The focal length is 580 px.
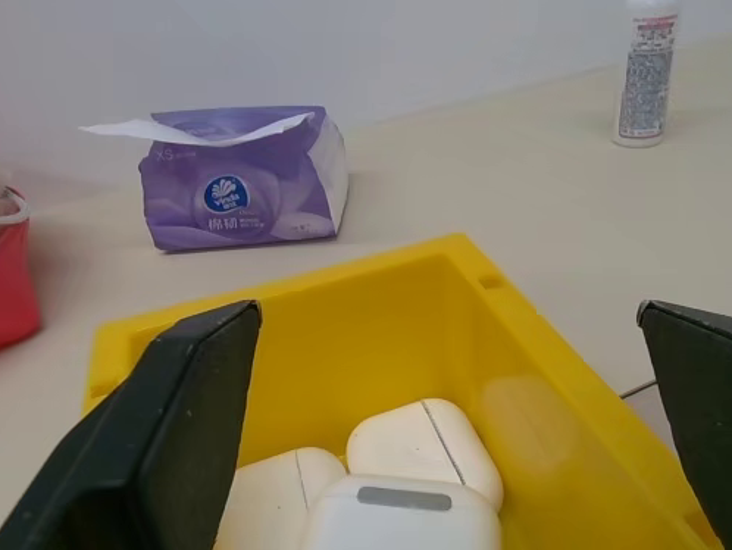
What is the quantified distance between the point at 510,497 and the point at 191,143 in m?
0.245

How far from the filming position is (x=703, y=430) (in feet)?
0.259

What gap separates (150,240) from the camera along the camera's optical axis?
400mm

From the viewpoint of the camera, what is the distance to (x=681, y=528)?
9.5 centimetres

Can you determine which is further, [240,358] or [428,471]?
[428,471]

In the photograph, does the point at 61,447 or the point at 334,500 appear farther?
the point at 334,500

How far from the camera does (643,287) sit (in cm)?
27.4

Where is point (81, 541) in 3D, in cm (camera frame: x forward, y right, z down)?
(5.8, -2.9, 2.7)

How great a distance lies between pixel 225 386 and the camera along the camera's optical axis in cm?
8.2

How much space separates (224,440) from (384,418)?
0.382 feet

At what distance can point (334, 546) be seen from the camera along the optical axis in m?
0.147

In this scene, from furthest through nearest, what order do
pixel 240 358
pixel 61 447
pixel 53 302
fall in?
pixel 53 302 > pixel 240 358 > pixel 61 447

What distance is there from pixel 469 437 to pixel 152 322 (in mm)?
104

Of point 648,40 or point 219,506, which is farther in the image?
point 648,40

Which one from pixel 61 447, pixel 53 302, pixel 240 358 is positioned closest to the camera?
pixel 61 447

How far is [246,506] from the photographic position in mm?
167

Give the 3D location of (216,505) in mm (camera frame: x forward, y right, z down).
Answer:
(76, -20, 30)

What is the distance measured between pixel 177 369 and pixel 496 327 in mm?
107

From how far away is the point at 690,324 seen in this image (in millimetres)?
84

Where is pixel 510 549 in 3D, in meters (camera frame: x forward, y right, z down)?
(0.172, 0.044, 0.084)

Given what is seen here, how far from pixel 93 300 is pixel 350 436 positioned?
0.721 ft

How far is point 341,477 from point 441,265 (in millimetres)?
74

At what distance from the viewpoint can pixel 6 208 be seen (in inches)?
13.15
